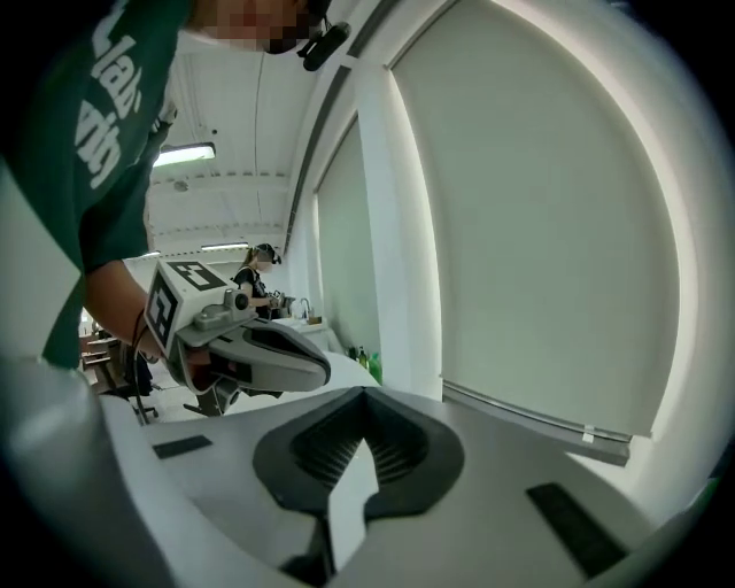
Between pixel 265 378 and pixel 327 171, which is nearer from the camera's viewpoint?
pixel 265 378

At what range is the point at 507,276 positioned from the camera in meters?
0.44

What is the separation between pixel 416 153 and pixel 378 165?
18.7 cm

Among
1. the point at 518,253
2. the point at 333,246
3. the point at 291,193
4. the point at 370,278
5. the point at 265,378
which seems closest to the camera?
the point at 265,378

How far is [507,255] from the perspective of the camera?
0.43 meters

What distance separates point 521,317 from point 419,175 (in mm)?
674

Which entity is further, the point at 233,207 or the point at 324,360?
the point at 233,207

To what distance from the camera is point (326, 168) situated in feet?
5.23

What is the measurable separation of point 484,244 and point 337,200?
1.36 m

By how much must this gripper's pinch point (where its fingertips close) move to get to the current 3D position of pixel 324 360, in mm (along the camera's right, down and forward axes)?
(-35, 4, 46)

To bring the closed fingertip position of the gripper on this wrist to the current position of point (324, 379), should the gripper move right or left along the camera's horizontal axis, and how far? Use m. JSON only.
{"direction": "left", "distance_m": 0.033}

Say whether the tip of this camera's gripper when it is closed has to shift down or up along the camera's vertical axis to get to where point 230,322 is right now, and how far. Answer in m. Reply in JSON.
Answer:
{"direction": "up", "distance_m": 0.029}

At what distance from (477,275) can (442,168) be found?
1.438 ft

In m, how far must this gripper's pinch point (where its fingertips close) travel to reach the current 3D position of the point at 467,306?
0.59

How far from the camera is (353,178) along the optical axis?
1152mm

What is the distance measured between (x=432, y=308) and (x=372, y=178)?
0.64 metres

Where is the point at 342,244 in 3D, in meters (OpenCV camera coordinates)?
(-0.230, -0.453, 1.415)

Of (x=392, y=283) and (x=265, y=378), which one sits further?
(x=392, y=283)

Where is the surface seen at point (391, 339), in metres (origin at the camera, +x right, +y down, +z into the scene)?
(0.088, 0.175, 0.720)

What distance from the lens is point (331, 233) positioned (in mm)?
1625

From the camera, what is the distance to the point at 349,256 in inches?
51.93

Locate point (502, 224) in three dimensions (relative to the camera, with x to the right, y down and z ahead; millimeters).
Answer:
(397, -221, 427)

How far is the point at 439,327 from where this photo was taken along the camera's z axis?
679mm

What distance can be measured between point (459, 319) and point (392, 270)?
321mm

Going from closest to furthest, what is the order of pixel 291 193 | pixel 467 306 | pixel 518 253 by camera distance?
pixel 518 253 < pixel 467 306 < pixel 291 193

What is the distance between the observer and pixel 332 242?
63.53 inches

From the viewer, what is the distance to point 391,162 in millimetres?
597
